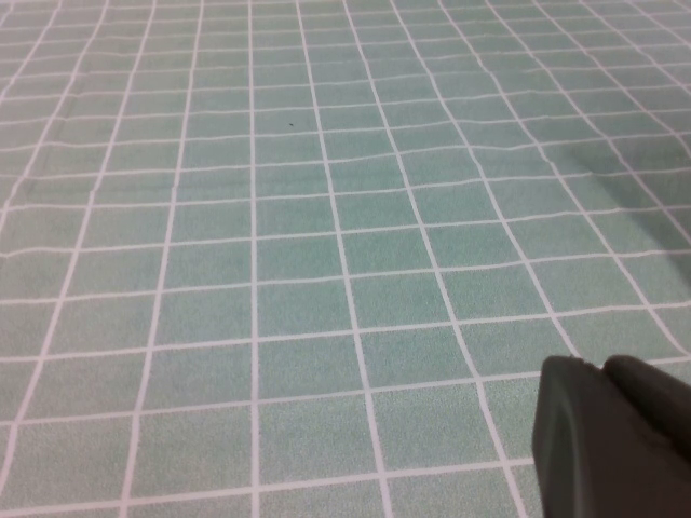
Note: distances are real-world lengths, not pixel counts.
Question: I'm wondering how far the point at (254, 462) is from the point at (32, 468). A rough figure will do.
Answer: 94 millimeters

Question: i need the depth for the point at (205, 208)
A rough figure will do.
Answer: 412 millimeters

Question: The point at (560, 182) and the point at (254, 462): which of them is farther from the lens?
Answer: the point at (560, 182)

Question: At what distance from the camera does the point at (104, 474) appear? A rough figure will do.
Answer: 274 millimeters

Question: In the actual world, the point at (220, 290) is how far from the point at (104, 474)? A rough figure will do.
Answer: 114 millimeters

Question: The point at (248, 119) is how far from the camera? A rough figure will do.
Answer: 498 millimeters

Question: Depth reading at the point at (220, 290)? A rough figure will do.
Answer: 355 millimeters

Question: The point at (32, 468) — depth? A rough figure will do.
Answer: 278 millimeters

